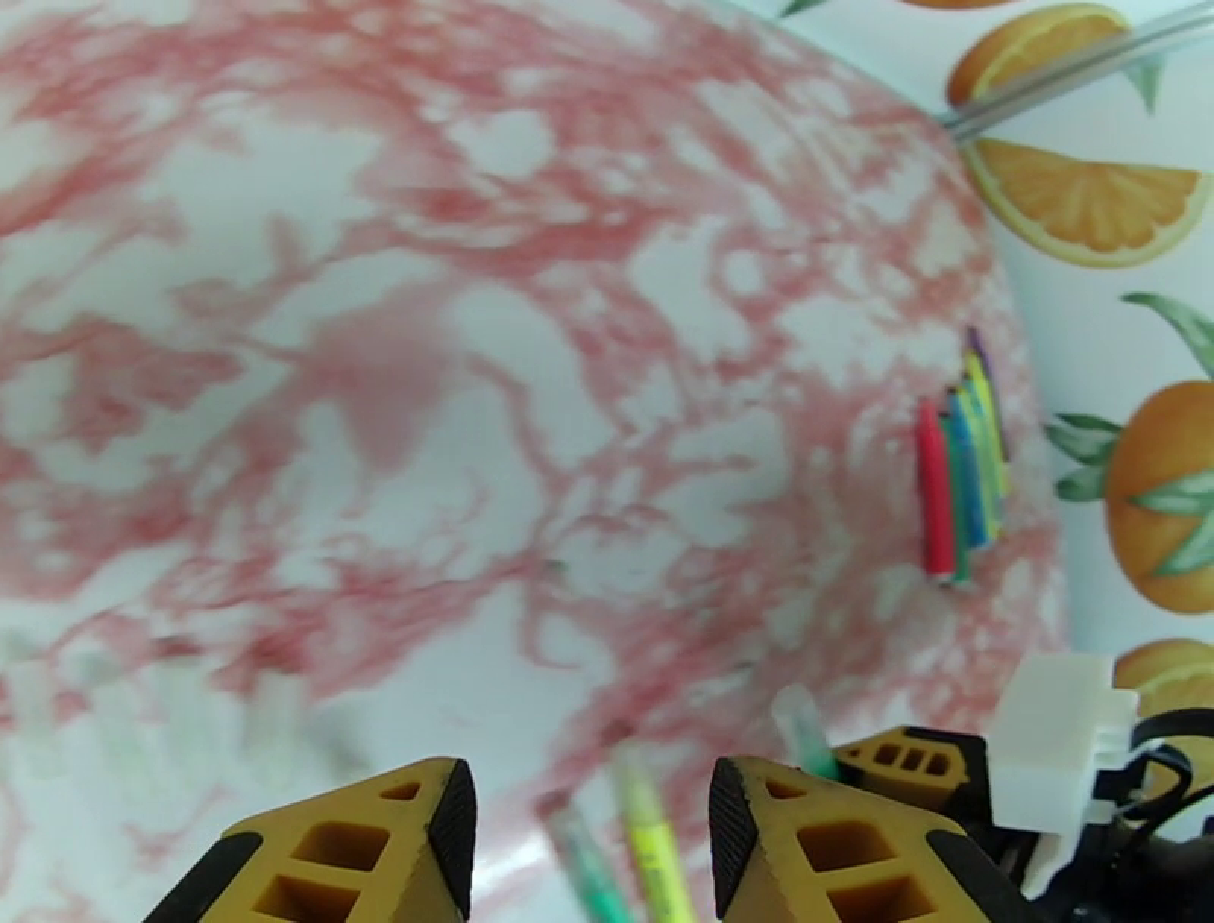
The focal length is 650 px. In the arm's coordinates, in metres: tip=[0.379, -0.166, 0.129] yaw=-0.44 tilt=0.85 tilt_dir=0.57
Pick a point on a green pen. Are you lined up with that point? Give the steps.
Green pen: pixel (583, 859)
Where the gripper would land, going straight down: (400, 691)
Offset right in the picture ≈ 0.065 m
Offset up in the picture ≈ -0.069 m
Picture right, in the arm's axes = (cos(yaw), sin(yaw)) = (cos(-0.44), sin(-0.44)) = (0.905, -0.426)
Picture up, in the arm's axes = (-sin(yaw), cos(yaw)) = (0.426, 0.905)
Move = offset right · picture right + offset up · picture up = 0.065 · (0.905, -0.426) + (-0.069) · (0.426, 0.905) = (0.029, -0.090) m
New position = tip + move = (0.379, -0.166) + (0.029, -0.090) = (0.408, -0.256) m
Length of the move = √(0.029² + (-0.090)²) = 0.095 m
Lined up (within 0.02 m)? 0.095 ≥ 0.02, so no
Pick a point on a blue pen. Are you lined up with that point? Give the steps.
Blue pen: pixel (971, 472)
Where the gripper would land, going straight down: (400, 691)
Offset right in the picture ≈ 0.389 m
Offset up in the picture ≈ 0.113 m
Picture right, in the arm's axes = (cos(yaw), sin(yaw)) = (cos(-0.44), sin(-0.44)) = (0.905, -0.426)
Picture up, in the arm's axes = (-sin(yaw), cos(yaw)) = (0.426, 0.905)
Move = offset right · picture right + offset up · picture up = 0.389 · (0.905, -0.426) + 0.113 · (0.426, 0.905) = (0.400, -0.063) m
New position = tip + move = (0.379, -0.166) + (0.400, -0.063) = (0.779, -0.229) m
Length of the move = √(0.400² + (-0.063)²) = 0.405 m
Lined up (within 0.02 m)? 0.405 ≥ 0.02, so no
